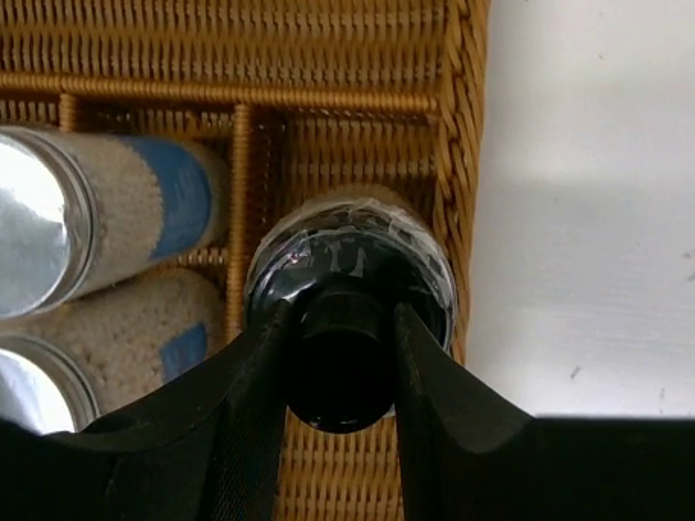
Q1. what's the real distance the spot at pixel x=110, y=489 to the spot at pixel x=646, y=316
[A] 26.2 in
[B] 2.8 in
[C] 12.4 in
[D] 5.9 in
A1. [C]

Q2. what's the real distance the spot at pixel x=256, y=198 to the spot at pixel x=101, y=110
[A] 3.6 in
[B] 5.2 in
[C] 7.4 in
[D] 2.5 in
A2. [A]

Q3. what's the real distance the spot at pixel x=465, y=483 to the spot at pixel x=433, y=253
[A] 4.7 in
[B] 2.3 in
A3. [A]

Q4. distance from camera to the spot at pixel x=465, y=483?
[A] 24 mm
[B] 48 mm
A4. [B]

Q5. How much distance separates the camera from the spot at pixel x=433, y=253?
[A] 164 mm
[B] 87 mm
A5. [A]

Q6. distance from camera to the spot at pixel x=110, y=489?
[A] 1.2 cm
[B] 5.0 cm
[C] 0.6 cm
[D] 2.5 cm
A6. [B]

